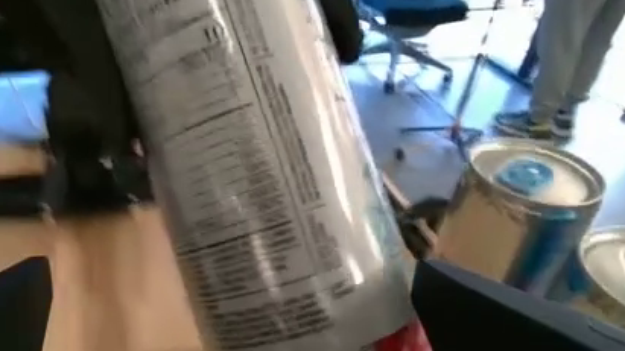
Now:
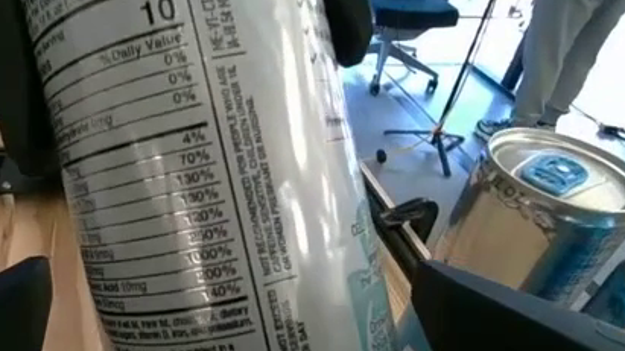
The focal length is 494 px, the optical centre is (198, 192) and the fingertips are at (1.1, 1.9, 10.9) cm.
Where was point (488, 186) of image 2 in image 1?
[471, 189]
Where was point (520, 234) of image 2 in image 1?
[500, 228]
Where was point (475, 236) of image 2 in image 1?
[463, 230]
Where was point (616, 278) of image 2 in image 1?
[570, 261]
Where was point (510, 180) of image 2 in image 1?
[487, 183]
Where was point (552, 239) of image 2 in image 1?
[526, 231]
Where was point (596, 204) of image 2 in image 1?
[560, 199]
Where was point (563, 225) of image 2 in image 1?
[533, 219]
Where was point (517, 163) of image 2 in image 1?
[494, 169]
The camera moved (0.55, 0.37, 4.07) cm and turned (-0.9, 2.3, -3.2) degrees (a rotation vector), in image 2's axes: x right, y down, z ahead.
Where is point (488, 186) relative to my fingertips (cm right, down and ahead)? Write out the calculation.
In image 1: (471, 189)
Lens distortion: small
With the camera's turn undone = (471, 189) rotated by (0.9, -2.3, 3.2) degrees = (446, 196)
Disparity in x = 446 - 488 = -42 px
Pixels from centre = 446 - 198 = 248 px
Depth = (focal length * move right - pixels from centre * move ahead) / disparity = (494 * 0.55 - 248 * 4.07) / (-42) = (271.7 - 1009.36) / (-42) = -737.66 / (-42) = 17.6 cm
Right of the camera: about 10.5 cm
Down from the camera: about -0.2 cm
From the fingertips = (right, down, depth) - fingertips = (10.5, -0.2, 17.6) - (1.1, 1.9, 10.9) = (9.4, -2.1, 6.7) cm
Would closing now pinch that exact spot? no
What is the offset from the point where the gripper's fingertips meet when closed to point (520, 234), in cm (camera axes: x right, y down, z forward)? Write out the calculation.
In image 1: (500, 228)
Lens distortion: small
With the camera's turn undone = (500, 228) rotated by (0.9, -2.3, 3.2) degrees = (471, 235)
Disparity in x = 471 - 520 = -49 px
Pixels from centre = 471 - 198 = 273 px
Depth = (focal length * move right - pixels from centre * move ahead) / disparity = (494 * 0.55 - 273 * 4.07) / (-49) = (271.7 - 1111.11) / (-49) = -839.41 / (-49) = 17.1 cm
Right of the camera: about 11.3 cm
Down from the camera: about 1.5 cm
From the fingertips = (right, down, depth) - fingertips = (11.3, 1.5, 17.1) - (1.1, 1.9, 10.9) = (10.2, -0.4, 6.2) cm
Would closing now pinch that exact spot? no
